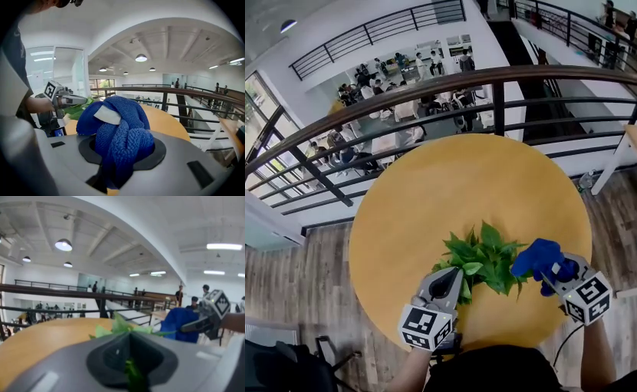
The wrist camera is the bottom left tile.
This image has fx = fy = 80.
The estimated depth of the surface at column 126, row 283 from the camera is 7.37 m.
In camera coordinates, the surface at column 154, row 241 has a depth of 1.40 m.
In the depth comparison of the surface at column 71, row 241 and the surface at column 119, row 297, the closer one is the surface at column 119, row 297.
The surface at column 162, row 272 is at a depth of 4.83 m.
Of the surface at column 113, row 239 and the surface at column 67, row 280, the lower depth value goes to the surface at column 113, row 239.
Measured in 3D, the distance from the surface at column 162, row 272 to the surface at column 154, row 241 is 4.07 m.
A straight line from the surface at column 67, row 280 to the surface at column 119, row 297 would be 5.42 m long.
